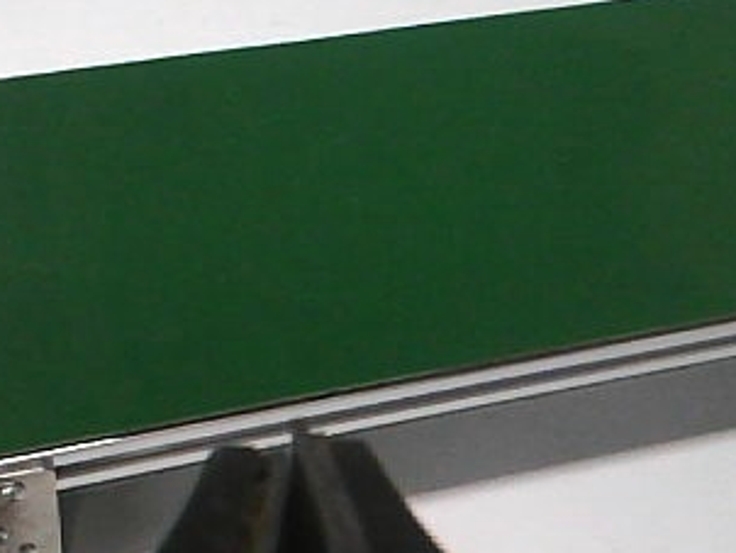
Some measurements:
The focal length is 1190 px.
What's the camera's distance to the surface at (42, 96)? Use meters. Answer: 0.397 m
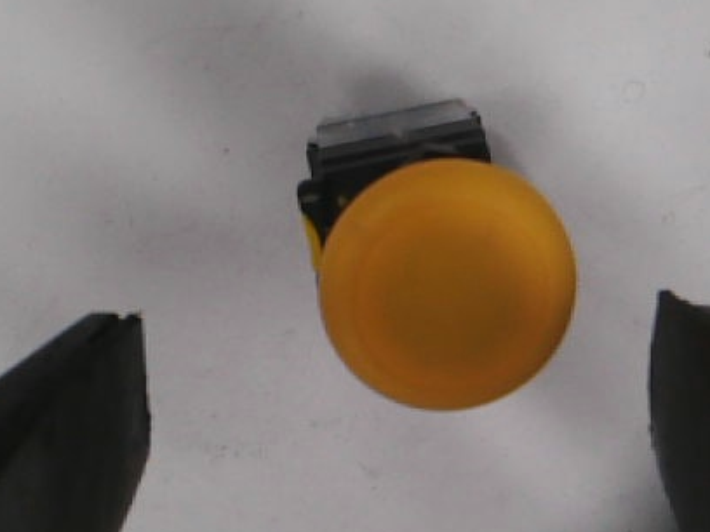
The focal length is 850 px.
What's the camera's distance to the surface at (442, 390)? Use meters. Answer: 0.129 m
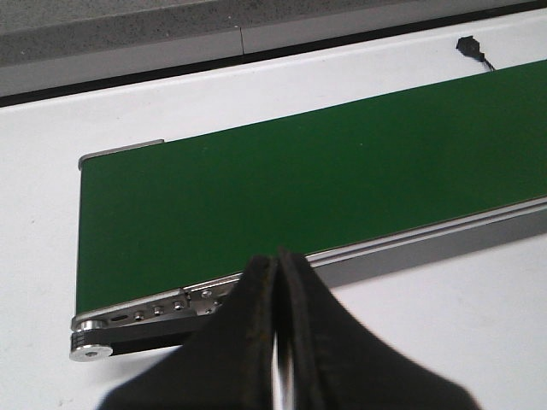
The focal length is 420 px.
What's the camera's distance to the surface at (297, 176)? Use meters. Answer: 0.361 m
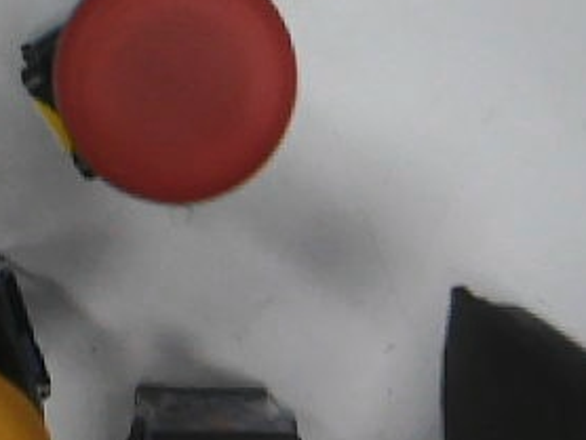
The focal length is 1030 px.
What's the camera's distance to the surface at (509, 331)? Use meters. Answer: 0.113 m
